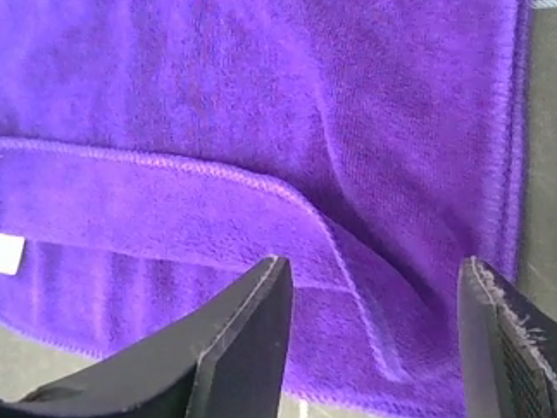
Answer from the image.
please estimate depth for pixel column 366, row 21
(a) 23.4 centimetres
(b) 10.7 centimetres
(a)
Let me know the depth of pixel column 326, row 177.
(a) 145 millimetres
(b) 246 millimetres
(b)
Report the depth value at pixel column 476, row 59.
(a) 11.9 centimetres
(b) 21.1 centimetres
(b)
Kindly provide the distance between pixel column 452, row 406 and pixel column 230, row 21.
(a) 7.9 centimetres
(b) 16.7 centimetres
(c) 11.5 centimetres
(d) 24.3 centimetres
(b)
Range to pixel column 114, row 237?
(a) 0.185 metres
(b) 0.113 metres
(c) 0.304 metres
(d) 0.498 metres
(c)
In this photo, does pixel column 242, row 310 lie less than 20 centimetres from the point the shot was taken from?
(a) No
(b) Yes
(b)
